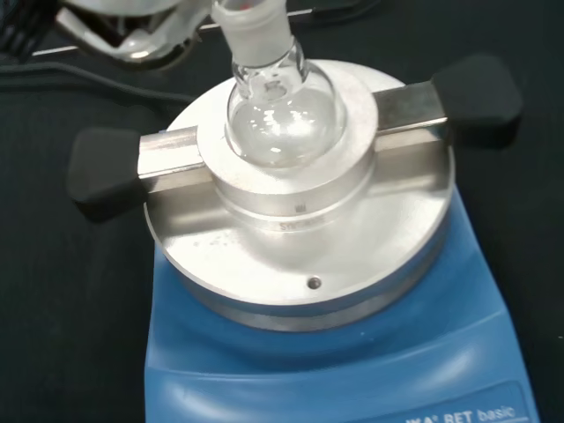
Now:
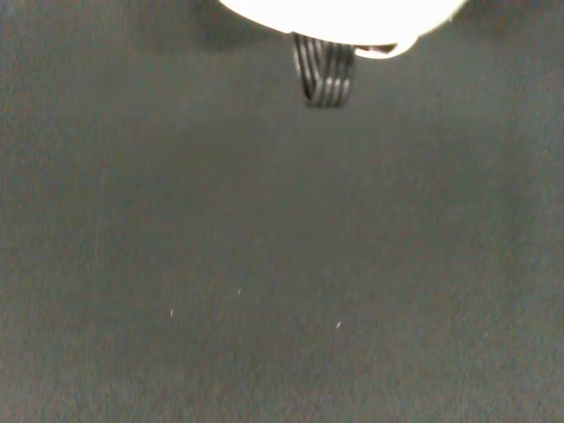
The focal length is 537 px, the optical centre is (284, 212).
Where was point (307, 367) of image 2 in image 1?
out of view
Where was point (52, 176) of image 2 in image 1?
out of view
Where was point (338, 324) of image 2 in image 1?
out of view
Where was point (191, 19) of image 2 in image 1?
out of view
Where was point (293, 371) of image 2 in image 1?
out of view
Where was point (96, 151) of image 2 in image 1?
out of view
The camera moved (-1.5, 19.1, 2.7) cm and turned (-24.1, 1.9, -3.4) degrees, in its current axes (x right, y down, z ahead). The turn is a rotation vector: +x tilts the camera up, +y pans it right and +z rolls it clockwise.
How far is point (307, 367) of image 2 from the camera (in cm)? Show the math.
Same point in image 1: out of view, so can't triangulate
Estimated depth ≈ 22.2 cm
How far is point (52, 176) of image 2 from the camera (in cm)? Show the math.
Same point in image 1: out of view, so can't triangulate
Estimated depth ≈ 24.4 cm
